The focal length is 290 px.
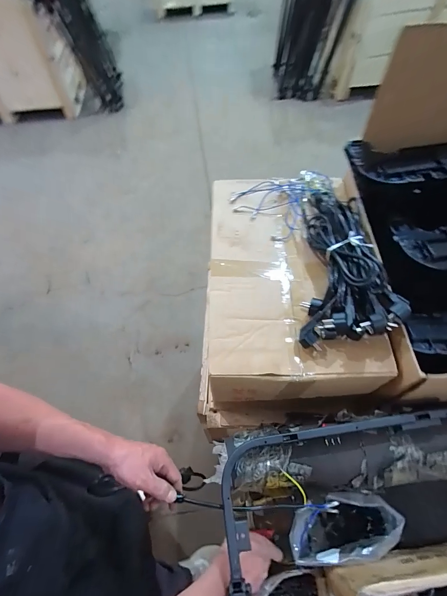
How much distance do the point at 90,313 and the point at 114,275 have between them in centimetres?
29.3

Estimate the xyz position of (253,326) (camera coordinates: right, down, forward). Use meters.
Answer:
(0.058, 0.060, 0.581)

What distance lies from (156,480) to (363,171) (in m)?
0.740

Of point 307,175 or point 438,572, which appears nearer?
point 438,572

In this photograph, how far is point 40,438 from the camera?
1.320 feet

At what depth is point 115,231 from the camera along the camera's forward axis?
84.59 inches

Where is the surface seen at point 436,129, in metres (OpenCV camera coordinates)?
(0.528, -0.411, 0.780)

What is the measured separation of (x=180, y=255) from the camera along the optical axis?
195.9cm

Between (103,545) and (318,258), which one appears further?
(318,258)

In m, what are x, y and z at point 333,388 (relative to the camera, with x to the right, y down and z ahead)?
(0.218, 0.183, 0.570)

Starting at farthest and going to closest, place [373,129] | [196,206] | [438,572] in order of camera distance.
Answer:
[196,206] > [373,129] > [438,572]

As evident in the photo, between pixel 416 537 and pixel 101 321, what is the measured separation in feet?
5.369

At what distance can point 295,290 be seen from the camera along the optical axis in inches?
24.96

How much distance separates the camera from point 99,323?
5.604 feet

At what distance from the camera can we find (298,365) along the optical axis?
526mm

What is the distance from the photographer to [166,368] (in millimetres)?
1496

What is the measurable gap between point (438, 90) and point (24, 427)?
102.9 cm

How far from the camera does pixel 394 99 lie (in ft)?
2.381

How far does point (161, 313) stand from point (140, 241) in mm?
649

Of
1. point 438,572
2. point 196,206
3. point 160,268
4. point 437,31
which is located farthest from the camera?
point 196,206

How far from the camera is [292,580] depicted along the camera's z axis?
51.5 cm

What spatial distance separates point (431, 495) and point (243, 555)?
45.1cm

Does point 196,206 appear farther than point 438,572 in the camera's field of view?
Yes
